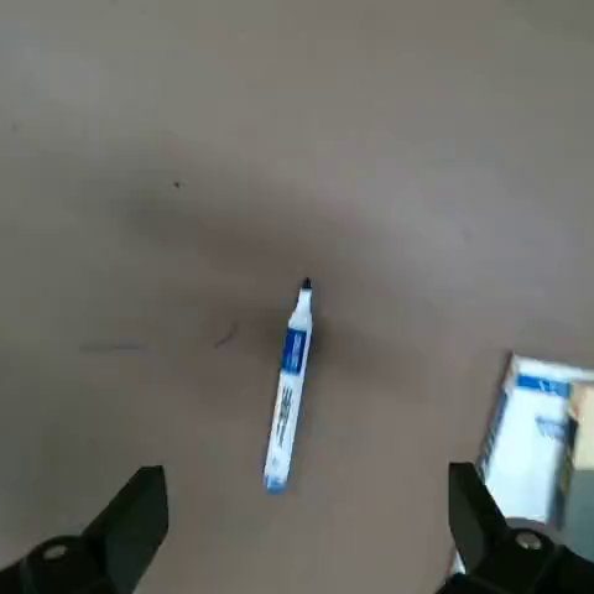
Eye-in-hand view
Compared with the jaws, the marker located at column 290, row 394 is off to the left.
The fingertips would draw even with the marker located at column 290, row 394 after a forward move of 13.8 cm.
